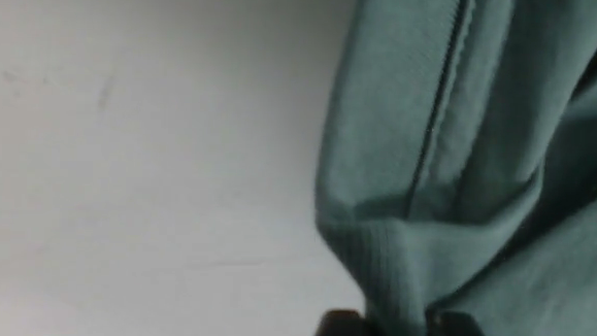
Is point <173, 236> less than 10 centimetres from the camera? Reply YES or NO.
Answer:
NO
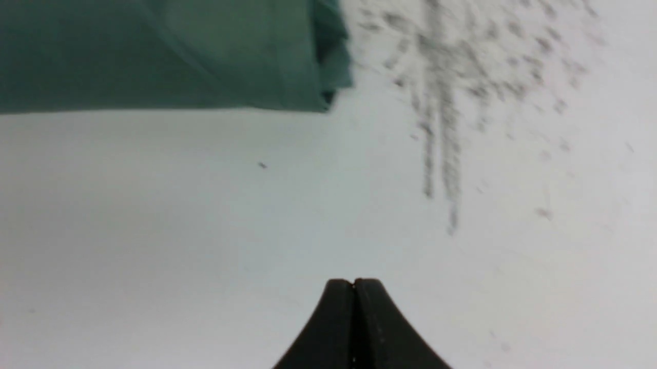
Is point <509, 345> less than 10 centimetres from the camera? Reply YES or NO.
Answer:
NO
